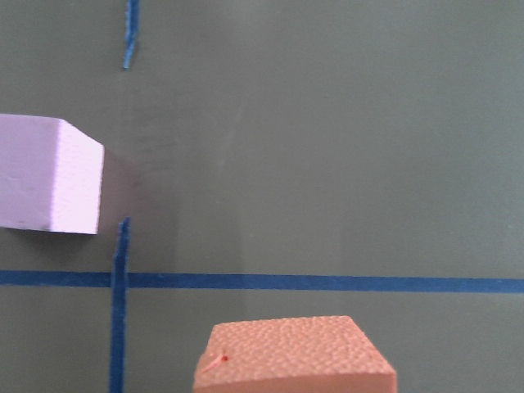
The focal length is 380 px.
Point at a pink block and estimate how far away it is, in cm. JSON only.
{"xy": [51, 164], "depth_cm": 19.7}
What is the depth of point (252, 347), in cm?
12.4
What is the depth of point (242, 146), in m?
0.27
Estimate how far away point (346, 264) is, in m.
0.26
